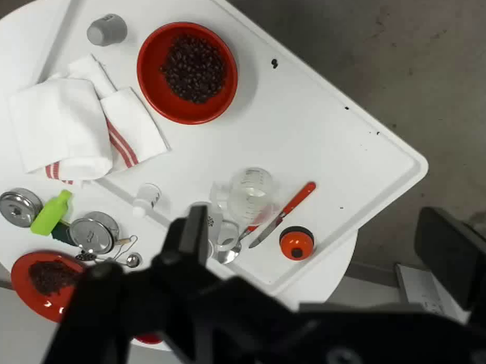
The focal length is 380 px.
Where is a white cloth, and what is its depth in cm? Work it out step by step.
Location: (78, 145)
Opposite edges: (57, 73), (103, 175)
Size in the image = √((103 − 57)² + (175 − 73)²) = 112 px
Physical size ≈ 19.8 cm
Depth = focal length × physical size ÷ size in the image = 380 × 19.8 ÷ 112 = 67.2 cm
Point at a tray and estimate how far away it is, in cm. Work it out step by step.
Location: (294, 130)
Opposite edges: (60, 13), (349, 240)
Size in the image = √((349 − 60)² + (240 − 13)²) = 367 px
Physical size ≈ 65.4 cm
Depth = focal length × physical size ÷ size in the image = 380 × 65.4 ÷ 367 = 67.7 cm
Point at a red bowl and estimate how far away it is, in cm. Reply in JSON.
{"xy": [187, 113], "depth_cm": 65.7}
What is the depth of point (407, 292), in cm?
159.6
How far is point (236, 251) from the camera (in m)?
0.814
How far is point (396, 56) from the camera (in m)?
1.297
